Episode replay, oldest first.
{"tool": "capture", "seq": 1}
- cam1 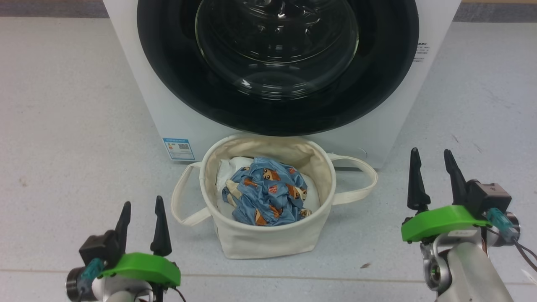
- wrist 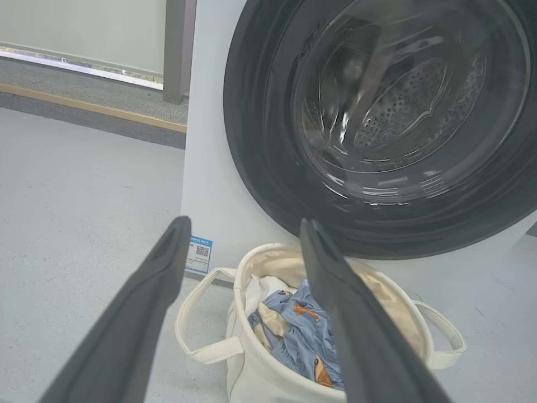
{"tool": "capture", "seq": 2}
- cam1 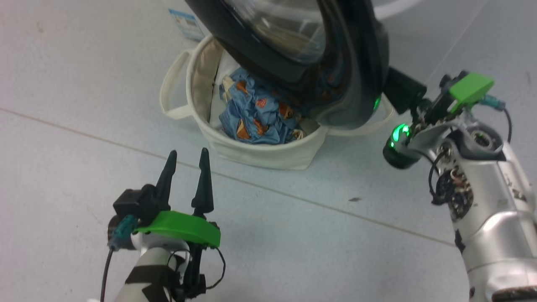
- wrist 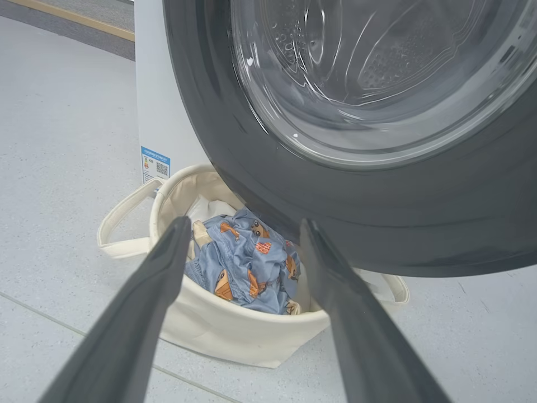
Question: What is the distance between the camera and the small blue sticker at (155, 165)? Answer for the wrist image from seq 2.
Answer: 22.2 in.

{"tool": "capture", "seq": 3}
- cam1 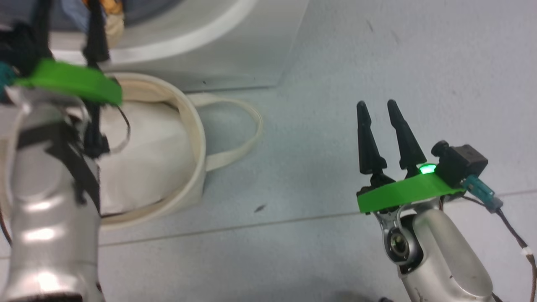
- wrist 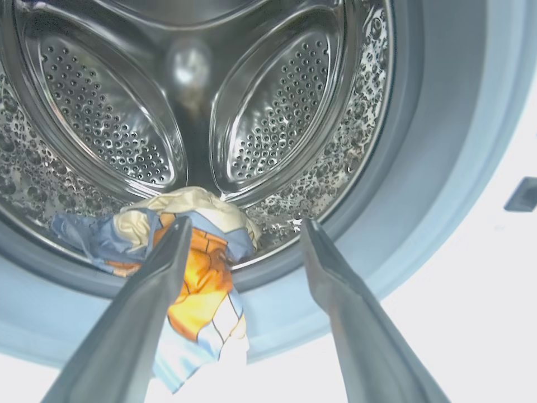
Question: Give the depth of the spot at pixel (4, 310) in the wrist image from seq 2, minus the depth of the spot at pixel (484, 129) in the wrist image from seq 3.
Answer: 11.6 in.

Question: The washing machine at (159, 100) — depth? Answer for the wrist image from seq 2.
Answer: 18.1 in.

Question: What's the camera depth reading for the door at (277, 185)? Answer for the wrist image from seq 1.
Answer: 17.6 in.

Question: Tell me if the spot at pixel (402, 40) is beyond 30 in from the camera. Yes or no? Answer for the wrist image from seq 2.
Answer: No.

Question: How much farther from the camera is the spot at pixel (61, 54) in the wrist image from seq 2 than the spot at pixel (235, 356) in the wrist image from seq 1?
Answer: 24.3 in.

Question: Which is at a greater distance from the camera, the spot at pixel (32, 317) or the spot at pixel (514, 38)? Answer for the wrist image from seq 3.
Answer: The spot at pixel (32, 317).

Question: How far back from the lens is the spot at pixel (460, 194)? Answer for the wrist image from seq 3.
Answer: 5.1 in.

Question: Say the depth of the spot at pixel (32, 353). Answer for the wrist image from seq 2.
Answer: 15.0 in.

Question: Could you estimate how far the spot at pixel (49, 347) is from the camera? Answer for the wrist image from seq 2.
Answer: 15.5 in.

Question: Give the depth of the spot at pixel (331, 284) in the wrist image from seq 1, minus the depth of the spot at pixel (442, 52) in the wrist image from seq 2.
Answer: -10.3 in.

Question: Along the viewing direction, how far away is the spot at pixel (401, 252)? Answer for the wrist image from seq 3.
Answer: 5.9 in.

